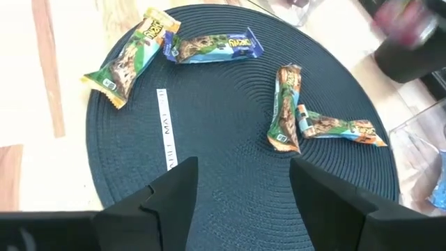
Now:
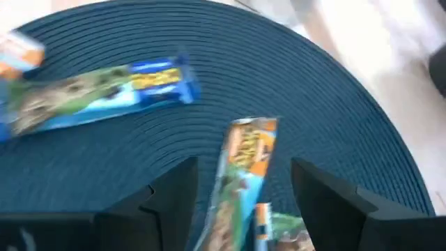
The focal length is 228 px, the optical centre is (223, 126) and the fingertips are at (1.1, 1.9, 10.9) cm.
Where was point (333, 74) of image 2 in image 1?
[322, 53]
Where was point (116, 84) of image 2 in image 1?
[222, 42]
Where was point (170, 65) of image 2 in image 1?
[244, 37]
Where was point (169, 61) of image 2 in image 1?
[244, 34]
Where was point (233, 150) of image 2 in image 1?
[284, 78]
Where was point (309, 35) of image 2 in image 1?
[306, 32]
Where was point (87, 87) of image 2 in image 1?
[209, 42]
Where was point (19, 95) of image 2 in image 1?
[178, 42]
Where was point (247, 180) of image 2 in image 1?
[293, 91]
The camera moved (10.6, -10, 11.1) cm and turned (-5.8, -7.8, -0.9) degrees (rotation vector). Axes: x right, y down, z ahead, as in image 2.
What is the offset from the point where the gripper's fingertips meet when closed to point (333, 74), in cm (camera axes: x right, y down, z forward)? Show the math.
Same point in image 1: (322, 53)
Lens distortion: small
Corrected for the turn = (322, 53) rotated by (5.8, 7.8, 0.9) degrees = (368, 22)
Disparity in y = 22 - 74 = -52 px
Pixels from centre = 22 - 126 = -104 px
Depth = (focal length × move down - pixels from centre × move ahead) / disparity = (228 × (-10) - (-104) × 11.1) / (-52) = (-2280 - (-1154.4)) / (-52) = -1125.6 / (-52) = 21.6 cm
Right of the camera = (x - centre x) × depth / focal length = (333 - 223) × 21.6 / 228 = 10.4 cm
Down from the camera = (y - centre y) × depth / focal length = (74 - 126) × 21.6 / 228 = -4.9 cm
From the fingertips = (right, down, depth) - fingertips = (10.4, -4.9, 21.6) - (1.1, 1.9, 10.9) = (9.3, -6.8, 10.7) cm
Would closing now pinch that exact spot? no
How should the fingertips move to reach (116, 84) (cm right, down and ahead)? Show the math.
Same point in image 1: (222, 42)
Lens distortion: small
Corrected for the turn = (222, 42) rotated by (5.8, 7.8, 0.9) degrees = (255, 14)
Disparity in x = 255 - 116 = 139 px
Pixels from centre = 255 - 223 = 32 px
Depth = (focal length × move right - pixels from centre × move ahead) / disparity = (228 × 10.6 - 32 × 11.1) / 139 = (2416.8 - 355.2) / 139 = 2061.6 / 139 = 14.8 cm
Right of the camera = (x - centre x) × depth / focal length = (116 - 223) × 14.8 / 228 = -6.9 cm
Down from the camera = (y - centre y) × depth / focal length = (84 - 126) × 14.8 / 228 = -2.7 cm
From the fingertips = (right, down, depth) - fingertips = (-6.9, -2.7, 14.8) - (1.1, 1.9, 10.9) = (-8.0, -4.6, 3.9) cm
Would closing now pinch that exact spot? no
